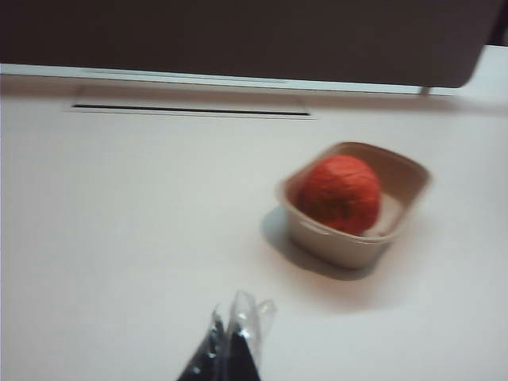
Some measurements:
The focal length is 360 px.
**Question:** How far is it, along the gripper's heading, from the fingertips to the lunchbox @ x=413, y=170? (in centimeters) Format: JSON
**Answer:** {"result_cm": 30.1}

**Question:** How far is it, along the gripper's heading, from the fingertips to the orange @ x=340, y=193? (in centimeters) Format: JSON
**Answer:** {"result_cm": 20.8}

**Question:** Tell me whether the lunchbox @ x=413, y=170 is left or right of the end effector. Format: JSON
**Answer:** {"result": "right"}

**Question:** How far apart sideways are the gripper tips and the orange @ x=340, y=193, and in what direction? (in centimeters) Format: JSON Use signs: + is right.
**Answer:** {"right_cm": 7.7}

